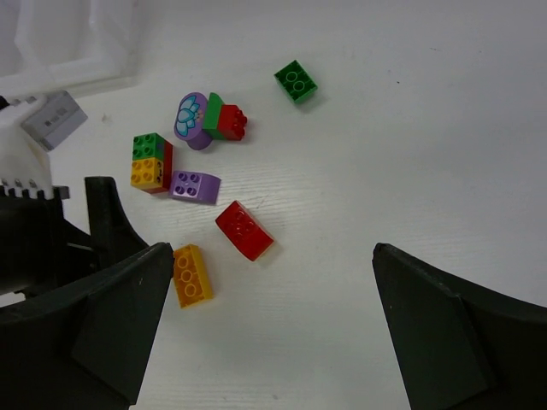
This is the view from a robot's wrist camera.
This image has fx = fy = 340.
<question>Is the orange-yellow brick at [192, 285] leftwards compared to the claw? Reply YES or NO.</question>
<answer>YES</answer>
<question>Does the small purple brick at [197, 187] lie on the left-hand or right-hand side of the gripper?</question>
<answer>left</answer>
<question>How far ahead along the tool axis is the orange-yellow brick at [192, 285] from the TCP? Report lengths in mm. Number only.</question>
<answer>89</answer>
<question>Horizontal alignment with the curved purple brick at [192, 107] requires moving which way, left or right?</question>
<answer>left</answer>
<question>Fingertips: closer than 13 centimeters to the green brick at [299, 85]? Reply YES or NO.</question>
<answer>NO</answer>
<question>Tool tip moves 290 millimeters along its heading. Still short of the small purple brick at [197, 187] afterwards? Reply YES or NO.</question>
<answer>NO</answer>
